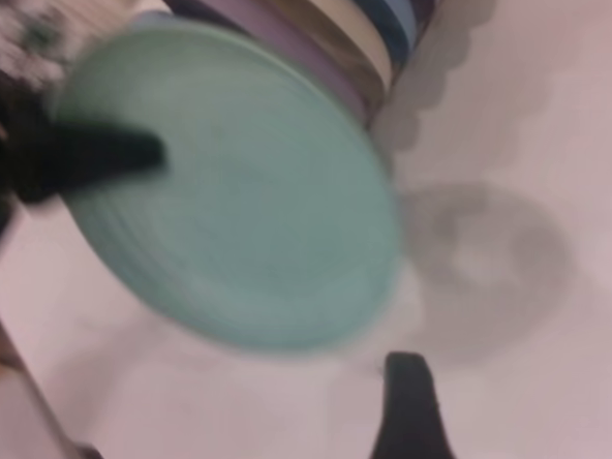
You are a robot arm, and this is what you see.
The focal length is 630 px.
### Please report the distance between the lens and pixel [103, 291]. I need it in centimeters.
70.6 cm.

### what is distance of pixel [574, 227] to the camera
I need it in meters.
0.389 m.

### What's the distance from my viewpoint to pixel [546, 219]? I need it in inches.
15.8 in.

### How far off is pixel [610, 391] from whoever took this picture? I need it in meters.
0.351 m.

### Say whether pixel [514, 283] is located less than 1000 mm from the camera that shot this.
Yes.

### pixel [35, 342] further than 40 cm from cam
Yes.

